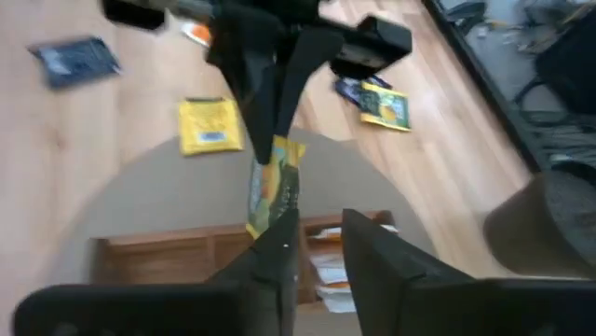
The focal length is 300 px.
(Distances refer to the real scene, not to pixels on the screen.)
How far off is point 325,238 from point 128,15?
21.8 cm

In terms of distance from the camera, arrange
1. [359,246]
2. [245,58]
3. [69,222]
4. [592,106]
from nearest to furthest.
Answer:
[359,246], [245,58], [69,222], [592,106]

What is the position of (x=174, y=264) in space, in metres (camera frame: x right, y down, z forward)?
(-0.108, 0.085, 0.268)

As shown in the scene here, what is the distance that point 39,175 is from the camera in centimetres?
28.5

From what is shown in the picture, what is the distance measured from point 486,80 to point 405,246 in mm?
516

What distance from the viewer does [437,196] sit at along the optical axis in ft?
1.228

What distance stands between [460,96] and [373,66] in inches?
12.74

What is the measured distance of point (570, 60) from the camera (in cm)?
175.3

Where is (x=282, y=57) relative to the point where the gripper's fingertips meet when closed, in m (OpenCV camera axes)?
(-0.018, -0.083, 0.066)

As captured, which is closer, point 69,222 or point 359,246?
point 359,246

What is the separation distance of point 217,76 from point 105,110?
0.440ft

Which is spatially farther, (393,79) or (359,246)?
(393,79)

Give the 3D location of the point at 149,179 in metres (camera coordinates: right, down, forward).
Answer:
(-0.149, 0.010, 0.306)

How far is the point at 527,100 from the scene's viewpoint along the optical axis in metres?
1.819

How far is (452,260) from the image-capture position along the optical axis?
338 millimetres

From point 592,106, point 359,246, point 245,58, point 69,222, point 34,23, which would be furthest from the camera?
point 592,106

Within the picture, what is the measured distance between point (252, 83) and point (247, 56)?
0.015 meters

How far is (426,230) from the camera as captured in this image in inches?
13.77

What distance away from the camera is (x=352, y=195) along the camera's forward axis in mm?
348

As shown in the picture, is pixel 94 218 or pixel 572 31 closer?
pixel 94 218

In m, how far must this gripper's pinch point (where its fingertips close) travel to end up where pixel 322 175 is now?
0.244

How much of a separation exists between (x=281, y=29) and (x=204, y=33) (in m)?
0.285

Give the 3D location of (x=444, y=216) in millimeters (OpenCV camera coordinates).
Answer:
(180, 56, 364)

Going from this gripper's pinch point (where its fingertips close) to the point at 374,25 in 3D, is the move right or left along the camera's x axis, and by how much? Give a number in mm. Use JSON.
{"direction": "right", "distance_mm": 39}

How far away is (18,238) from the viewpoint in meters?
0.259

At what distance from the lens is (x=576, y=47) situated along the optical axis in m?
1.720

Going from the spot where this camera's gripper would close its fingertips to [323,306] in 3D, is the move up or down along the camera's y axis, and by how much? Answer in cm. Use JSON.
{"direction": "down", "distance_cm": 8.9}
